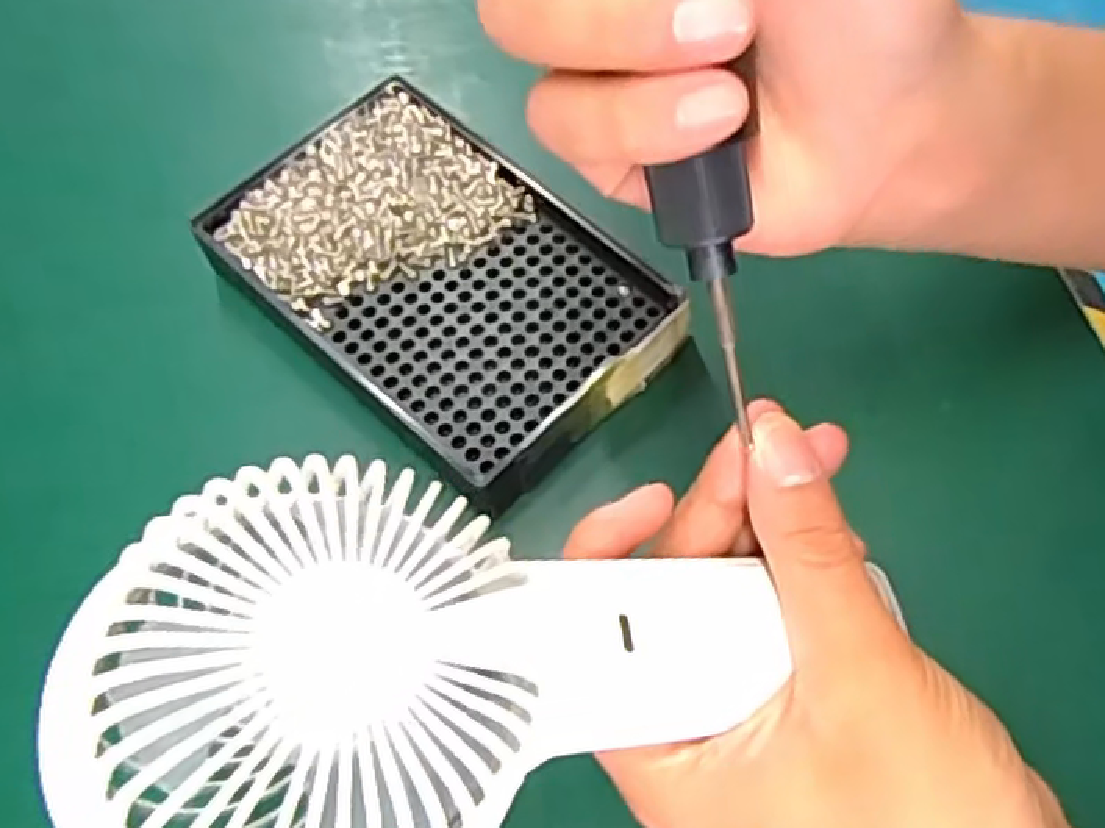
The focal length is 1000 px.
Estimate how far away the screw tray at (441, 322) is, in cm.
32.3
